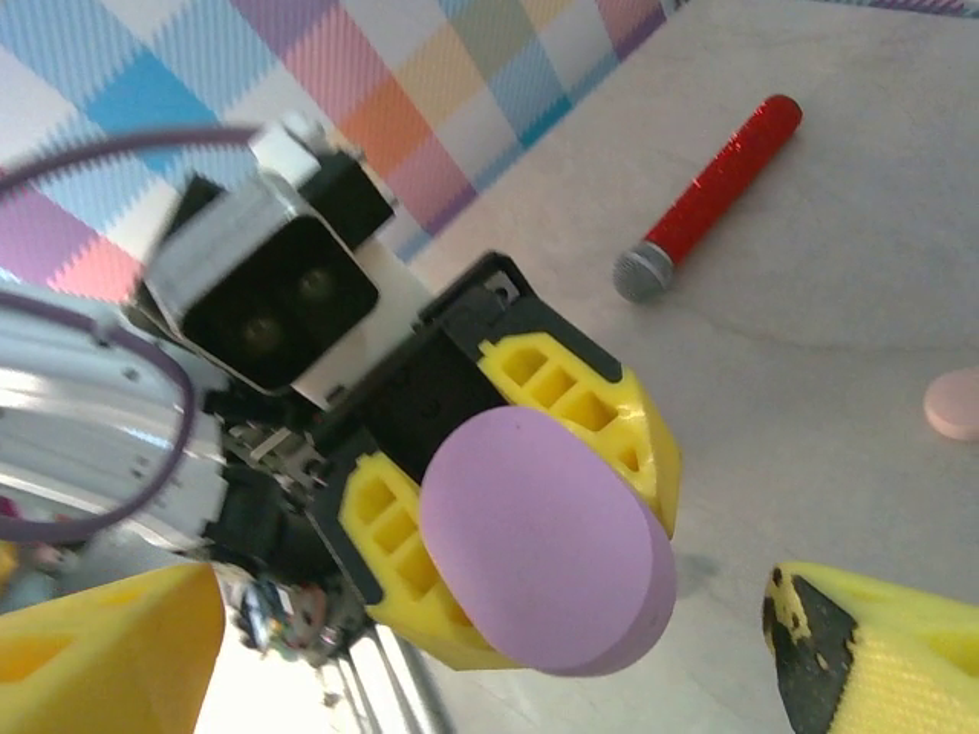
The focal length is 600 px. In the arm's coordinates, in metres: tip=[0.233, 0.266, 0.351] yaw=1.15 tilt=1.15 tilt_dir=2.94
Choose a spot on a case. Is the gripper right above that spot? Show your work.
Case: at (543, 535)
Spot straight below the gripper: (545, 626)
Gap right in the image ≈ 0.000 m
Gap up in the image ≈ 0.017 m
Image right, in the arm's axes = (cos(yaw), sin(yaw)) = (cos(1.15), sin(1.15)) = (0.408, 0.913)
Image up, in the arm's axes = (-sin(yaw), cos(yaw)) = (-0.913, 0.408)
Move = gap right × image right + gap up × image up = 0.000 × (0.408, 0.913) + 0.017 × (-0.913, 0.408) = (-0.016, 0.007) m
Goal = tip + move = (0.233, 0.266) + (-0.016, 0.007) = (0.217, 0.273) m
Length of the move = √((-0.016)² + 0.007²) = 0.017 m
Lined up (within 0.02 m)? 0.017 < 0.02, so yes
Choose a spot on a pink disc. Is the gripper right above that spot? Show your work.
Pink disc: at (952, 402)
Spot straight below the gripper: (545, 626)
Gap right in the image ≈ 0.153 m
Gap up in the image ≈ 0.167 m
Image right, in the arm's axes = (cos(yaw), sin(yaw)) = (cos(1.15), sin(1.15)) = (0.408, 0.913)
Image up, in the arm's axes = (-sin(yaw), cos(yaw)) = (-0.913, 0.408)
Move = gap right × image right + gap up × image up = 0.153 × (0.408, 0.913) + 0.167 × (-0.913, 0.408) = (-0.090, 0.208) m
Goal = tip + move = (0.233, 0.266) + (-0.090, 0.208) = (0.143, 0.474) m
Length of the move = √((-0.090)² + 0.208²) = 0.227 m
Lined up (within 0.02 m)? 0.227 ≥ 0.02, so no
